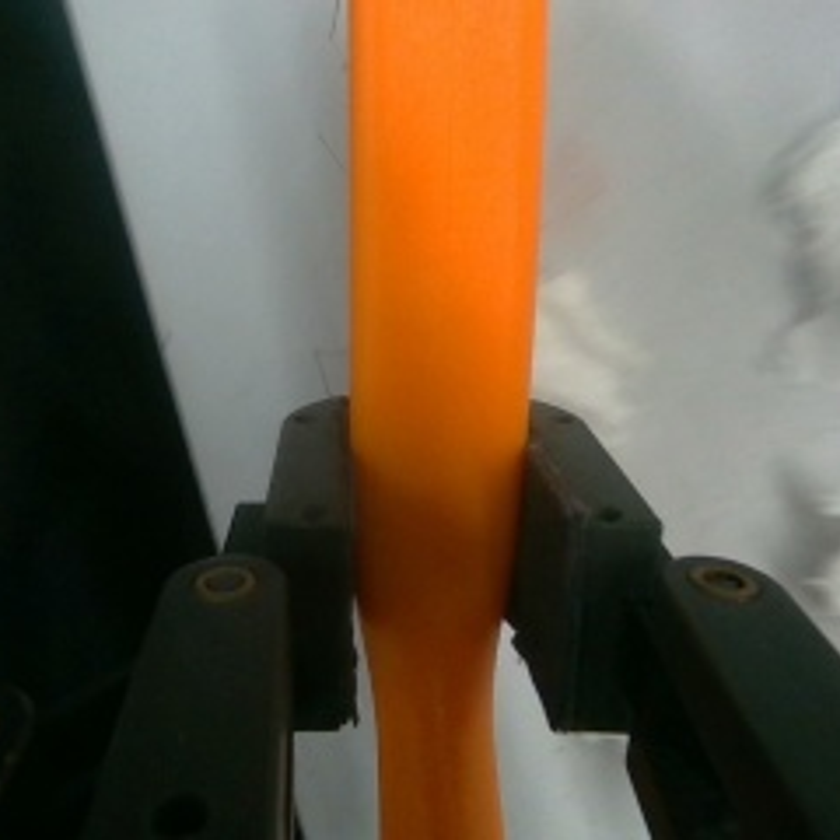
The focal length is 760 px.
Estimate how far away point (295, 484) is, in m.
0.085
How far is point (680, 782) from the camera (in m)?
0.067
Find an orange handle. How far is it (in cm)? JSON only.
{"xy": [446, 54], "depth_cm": 7.9}
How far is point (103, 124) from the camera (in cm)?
20.3
